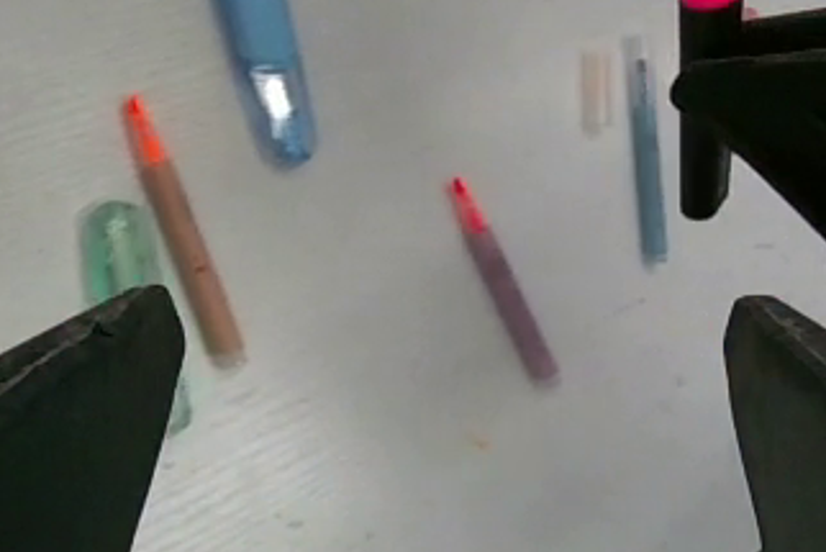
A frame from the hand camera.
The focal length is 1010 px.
<question>Should you shift left or right to be lined up with the thin orange pen at [203, 288]?</question>
<answer>left</answer>
<question>Should you shift left or right to be lined up with the green highlighter at [119, 237]?</question>
<answer>left</answer>
<question>How far the fingers are from the thin purple pen at [493, 268]? Give it in cm. Digits only.</question>
<answer>30.8</answer>
<question>How far past the fingertips, in the pointing direction, is the thin orange pen at [203, 288]? Give it in cm. Digits only.</question>
<answer>13.0</answer>
<question>How far does the hand need to go straight ahead to be even with the green highlighter at [119, 237]? Give it in cm. Digits only.</question>
<answer>13.3</answer>
